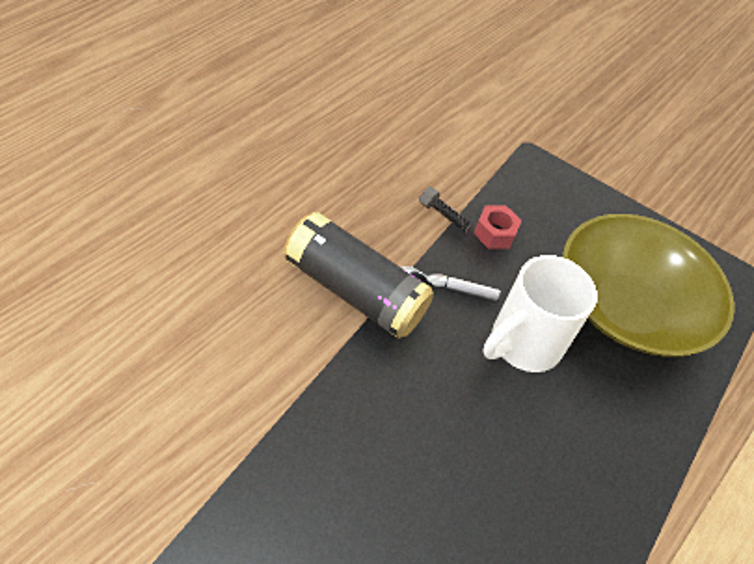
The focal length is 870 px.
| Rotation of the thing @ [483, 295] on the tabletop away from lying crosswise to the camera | 11 degrees |
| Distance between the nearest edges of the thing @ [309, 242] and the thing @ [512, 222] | 108 mm |
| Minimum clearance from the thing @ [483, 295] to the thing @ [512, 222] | 55 mm |
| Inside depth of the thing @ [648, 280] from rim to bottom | 38 mm |
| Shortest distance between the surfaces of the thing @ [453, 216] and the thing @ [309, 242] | 103 mm |
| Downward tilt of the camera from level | 52 degrees |
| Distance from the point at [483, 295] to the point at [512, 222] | 92 mm |
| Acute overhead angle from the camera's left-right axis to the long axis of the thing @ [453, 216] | 43 degrees |
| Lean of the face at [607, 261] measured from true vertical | 58 degrees |
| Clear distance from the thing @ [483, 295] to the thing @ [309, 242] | 14 mm |
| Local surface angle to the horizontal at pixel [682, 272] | 39 degrees |
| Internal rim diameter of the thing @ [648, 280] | 154 mm |
